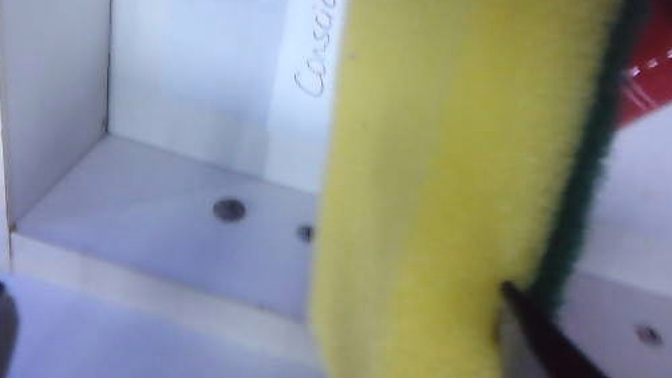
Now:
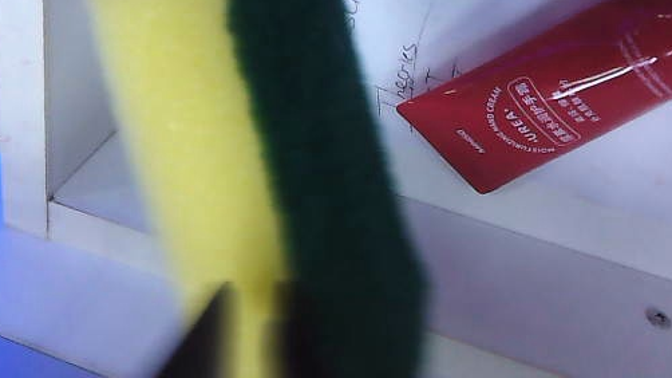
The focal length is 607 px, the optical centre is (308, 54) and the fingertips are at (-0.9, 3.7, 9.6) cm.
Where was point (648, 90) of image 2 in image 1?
[631, 102]
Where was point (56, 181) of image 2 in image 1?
[18, 211]
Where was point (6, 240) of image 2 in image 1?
out of view
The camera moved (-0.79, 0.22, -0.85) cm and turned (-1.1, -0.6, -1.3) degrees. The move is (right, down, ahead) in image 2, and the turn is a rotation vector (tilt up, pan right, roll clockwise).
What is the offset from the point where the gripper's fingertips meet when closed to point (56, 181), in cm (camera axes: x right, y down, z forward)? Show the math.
Match in image 1: (18, 211)
Lens distortion: small
Without the rotation = (18, 211) rotated by (1.1, 0.6, 1.3) degrees = (24, 191)
Parallax in x = 24 - 56 = -32 px
Pixels from centre = 24 - 308 = -284 px
Depth = (focal length * move right - pixels from centre * move ahead) / parallax = (607 * (-0.79) - (-284) * (-0.85)) / (-32) = (-479.53 - 241.4) / (-32) = -720.93 / (-32) = 22.5 cm
Right of the camera = (x - centre x) * depth / focal length = (56 - 308) * 22.5 / 607 = -9.3 cm
Down from the camera = (y - centre y) * depth / focal length = (181 - 54) * 22.5 / 607 = 4.7 cm
Offset = (right, down, depth) - fingertips = (-9.3, 4.7, 22.5) - (-0.9, 3.7, 9.6) = (-8.4, 1.0, 12.9) cm
Between the fingers? no
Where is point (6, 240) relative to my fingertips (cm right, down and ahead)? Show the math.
Match in image 1: out of view, so can't triangulate
Depth by eye ≈ 23.2 cm
Right of the camera = (x - centre x) * depth / focal length = (6 - 308) * 23.2 / 607 = -11.5 cm
Down from the camera = (y - centre y) * depth / focal length = (240 - 54) * 23.2 / 607 = 7.1 cm
Offset = (right, down, depth) - fingertips = (-11.5, 7.1, 23.2) - (-0.9, 3.7, 9.6) = (-10.6, 3.4, 13.6) cm
Between the fingers? no
